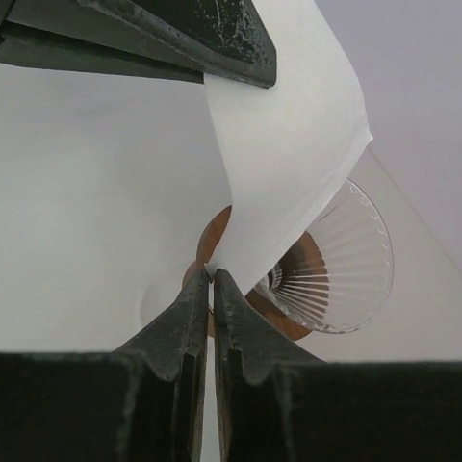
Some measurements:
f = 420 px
(1) In 3D, how far are the fingertips from the coffee filter at 291,144? Measure in mm.
Solution: Approximately 56 mm.
